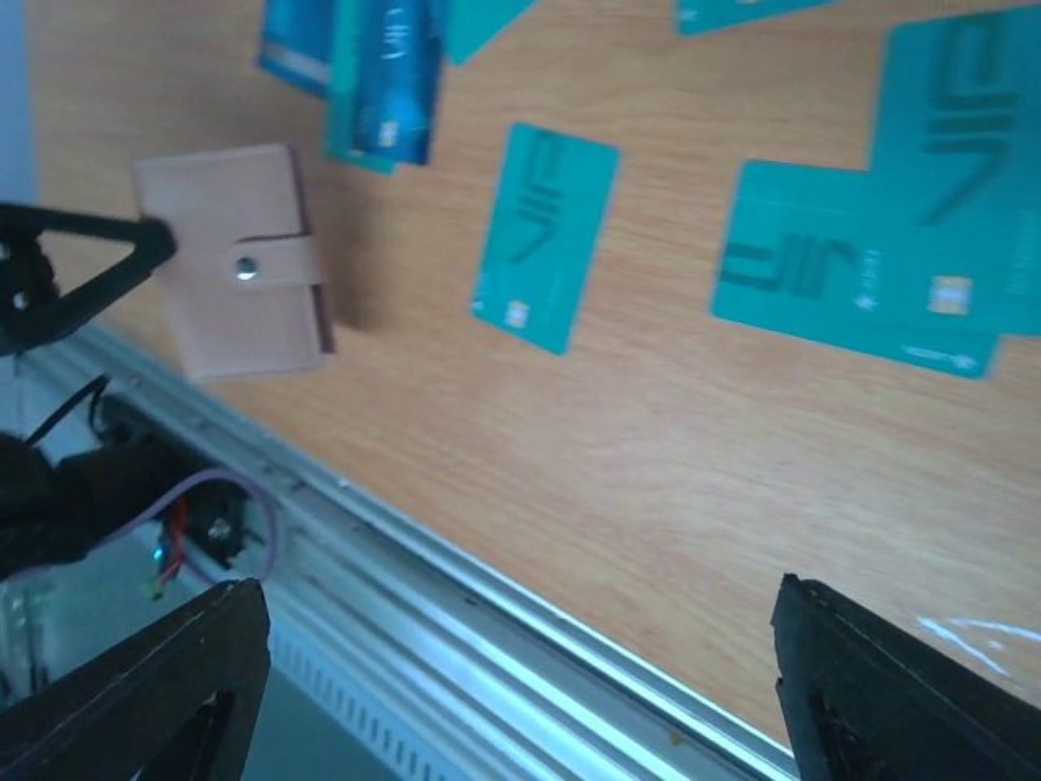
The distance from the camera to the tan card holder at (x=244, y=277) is 12in.
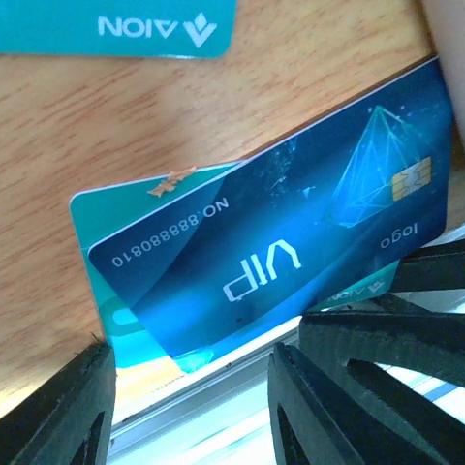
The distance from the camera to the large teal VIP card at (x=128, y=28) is 2in.
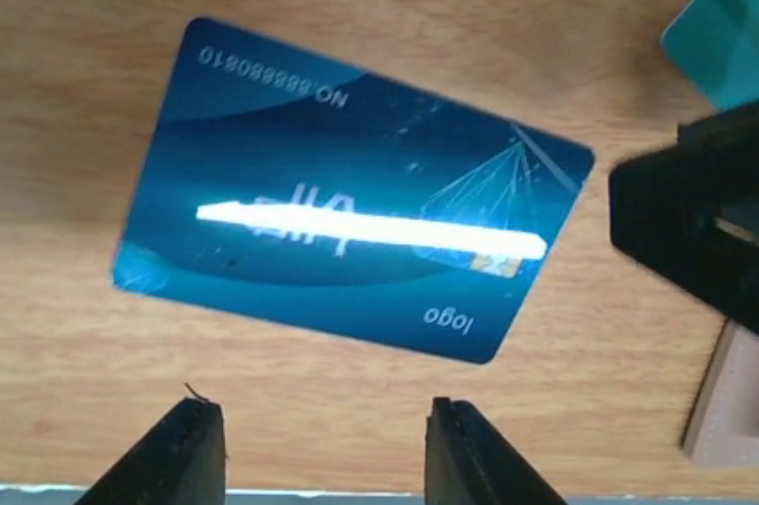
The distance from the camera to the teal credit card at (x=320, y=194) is 5in.
